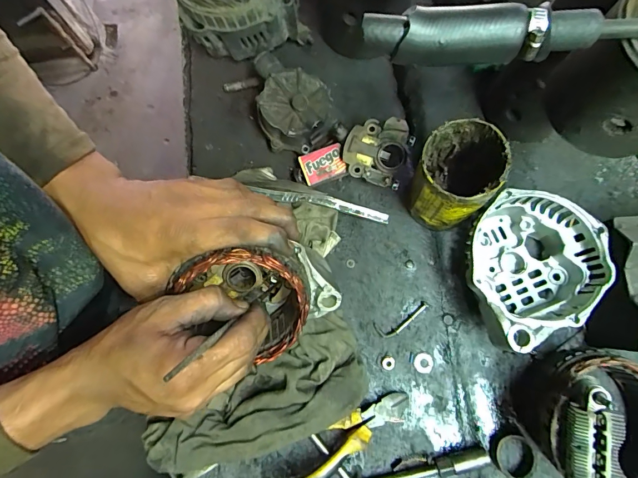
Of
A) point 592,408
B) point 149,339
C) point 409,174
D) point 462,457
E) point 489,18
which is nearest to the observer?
point 489,18

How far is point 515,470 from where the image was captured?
36.5 centimetres

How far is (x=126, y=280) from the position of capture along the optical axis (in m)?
0.297

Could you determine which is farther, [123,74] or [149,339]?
[123,74]

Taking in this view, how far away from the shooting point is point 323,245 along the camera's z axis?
1.374ft

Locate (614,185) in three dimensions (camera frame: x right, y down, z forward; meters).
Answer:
(0.338, -0.061, 0.430)

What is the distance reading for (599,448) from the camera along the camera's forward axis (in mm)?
276

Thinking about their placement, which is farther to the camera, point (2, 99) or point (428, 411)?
point (428, 411)

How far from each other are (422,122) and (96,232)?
377 mm

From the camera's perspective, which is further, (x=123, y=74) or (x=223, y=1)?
(x=123, y=74)

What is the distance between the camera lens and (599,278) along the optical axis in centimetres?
35.9

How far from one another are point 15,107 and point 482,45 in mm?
308

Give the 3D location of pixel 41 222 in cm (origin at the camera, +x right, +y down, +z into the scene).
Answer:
(-18.9, -1.2, 25.7)

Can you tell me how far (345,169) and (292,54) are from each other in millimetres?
190

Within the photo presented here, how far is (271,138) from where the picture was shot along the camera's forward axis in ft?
1.446

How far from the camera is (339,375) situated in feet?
1.212

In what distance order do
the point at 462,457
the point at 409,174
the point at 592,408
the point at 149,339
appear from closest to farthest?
the point at 149,339 < the point at 592,408 < the point at 462,457 < the point at 409,174

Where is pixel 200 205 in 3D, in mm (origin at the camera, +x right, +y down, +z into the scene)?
(-92, -26, 292)

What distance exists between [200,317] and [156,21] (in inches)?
66.22

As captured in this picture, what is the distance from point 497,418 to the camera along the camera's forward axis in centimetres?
38.0

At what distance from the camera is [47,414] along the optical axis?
24.7 centimetres

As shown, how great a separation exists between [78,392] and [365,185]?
13.24 inches

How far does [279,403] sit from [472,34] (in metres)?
0.322
